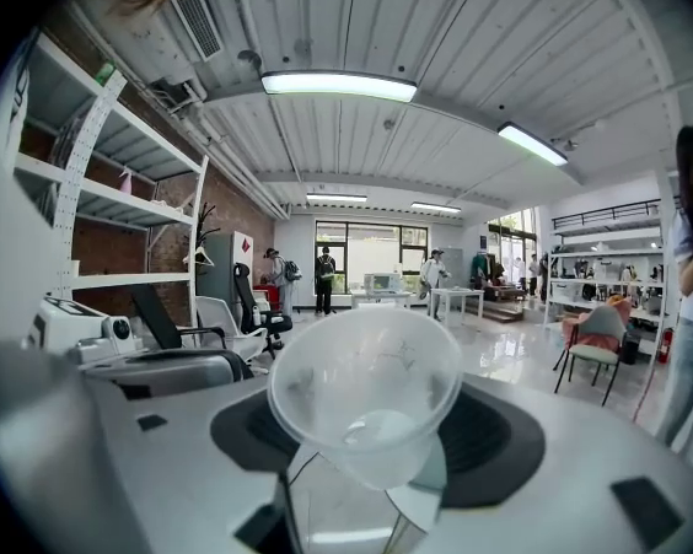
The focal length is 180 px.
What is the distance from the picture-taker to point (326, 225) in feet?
16.432

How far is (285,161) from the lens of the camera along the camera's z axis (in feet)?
9.331

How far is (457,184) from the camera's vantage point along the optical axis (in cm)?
312.0

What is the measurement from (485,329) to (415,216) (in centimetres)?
348.1

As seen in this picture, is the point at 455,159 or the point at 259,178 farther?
the point at 259,178

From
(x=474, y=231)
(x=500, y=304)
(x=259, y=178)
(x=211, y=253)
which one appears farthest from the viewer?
(x=474, y=231)

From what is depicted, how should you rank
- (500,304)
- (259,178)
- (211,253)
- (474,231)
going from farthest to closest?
1. (474,231)
2. (500,304)
3. (259,178)
4. (211,253)

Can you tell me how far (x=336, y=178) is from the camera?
10.530 ft

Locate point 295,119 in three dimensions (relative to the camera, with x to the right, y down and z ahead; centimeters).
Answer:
(-68.0, -193.4, 188.6)

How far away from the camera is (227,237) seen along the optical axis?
6.673 feet

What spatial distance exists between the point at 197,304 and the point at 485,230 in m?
6.776

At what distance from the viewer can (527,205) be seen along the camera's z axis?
288.4 centimetres

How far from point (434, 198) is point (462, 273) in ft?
8.025

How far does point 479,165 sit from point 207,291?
4.372 m

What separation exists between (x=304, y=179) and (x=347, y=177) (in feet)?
2.607

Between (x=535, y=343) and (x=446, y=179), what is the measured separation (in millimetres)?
3284

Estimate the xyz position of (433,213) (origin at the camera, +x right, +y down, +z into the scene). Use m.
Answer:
(2.430, -1.841, 4.753)

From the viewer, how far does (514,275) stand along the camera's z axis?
4.309 m

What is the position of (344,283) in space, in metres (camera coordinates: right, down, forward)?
(-0.053, 0.169, 5.088)

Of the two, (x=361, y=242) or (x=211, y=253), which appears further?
(x=361, y=242)

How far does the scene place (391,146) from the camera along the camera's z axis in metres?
2.332

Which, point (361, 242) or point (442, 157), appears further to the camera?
point (361, 242)

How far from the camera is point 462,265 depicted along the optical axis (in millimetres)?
4839
